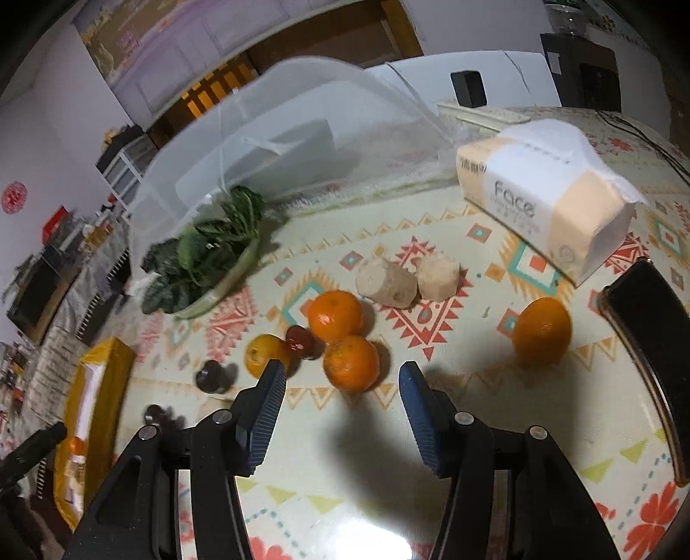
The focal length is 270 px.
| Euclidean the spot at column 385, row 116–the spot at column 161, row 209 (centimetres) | 45.2 |
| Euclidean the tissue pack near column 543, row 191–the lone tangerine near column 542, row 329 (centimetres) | 8.9 |
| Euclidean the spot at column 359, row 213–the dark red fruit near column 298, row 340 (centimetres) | 16.4 |
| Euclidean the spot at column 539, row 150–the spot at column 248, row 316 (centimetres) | 29.0 |
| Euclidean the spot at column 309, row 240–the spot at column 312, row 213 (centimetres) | 5.4 |
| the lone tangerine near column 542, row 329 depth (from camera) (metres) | 0.101 |
